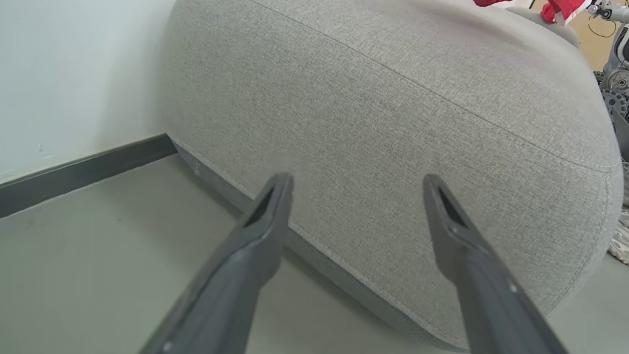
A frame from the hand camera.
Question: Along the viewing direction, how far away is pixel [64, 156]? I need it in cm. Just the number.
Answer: 46.7

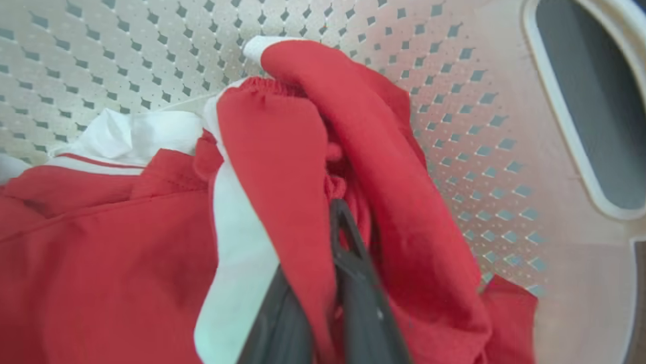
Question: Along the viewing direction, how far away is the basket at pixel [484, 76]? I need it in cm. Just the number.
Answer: 14.8

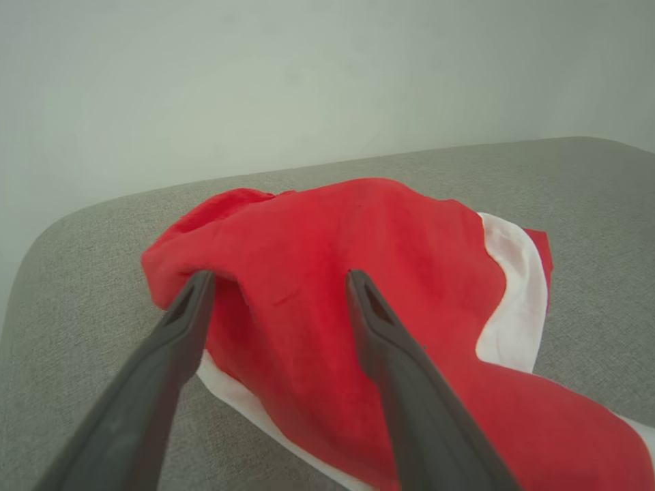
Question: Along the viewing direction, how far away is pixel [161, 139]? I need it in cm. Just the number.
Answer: 38.4

